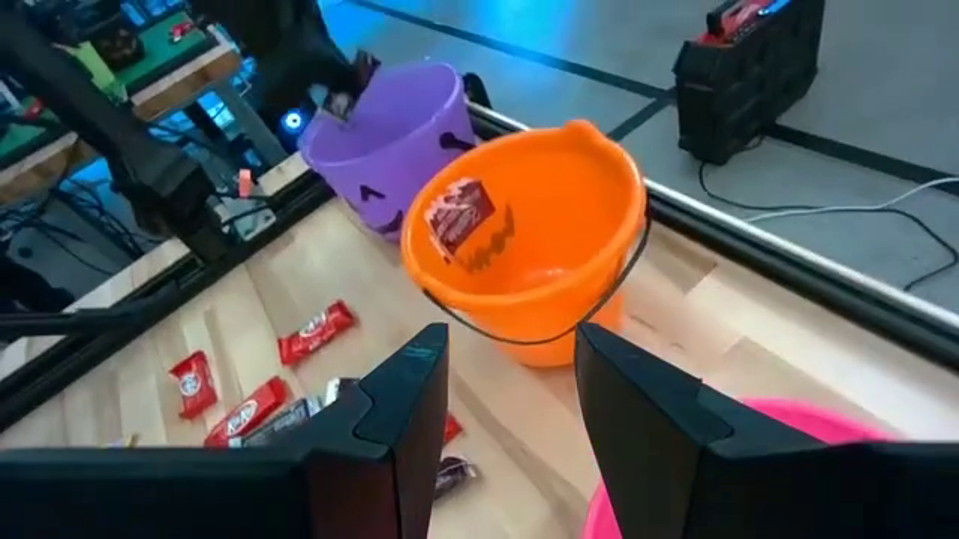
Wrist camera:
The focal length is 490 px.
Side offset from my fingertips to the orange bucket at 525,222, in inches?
right by 1.2 inches

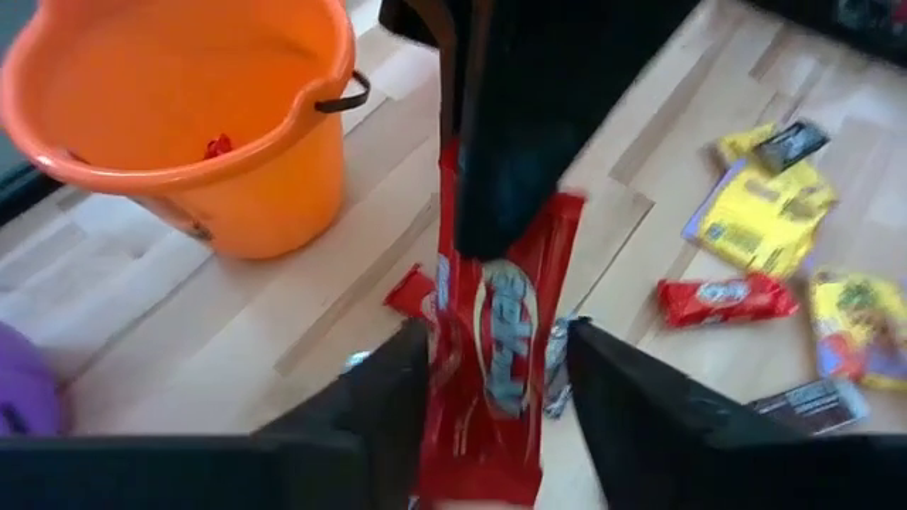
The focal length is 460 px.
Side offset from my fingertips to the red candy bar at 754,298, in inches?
right by 7.3 inches

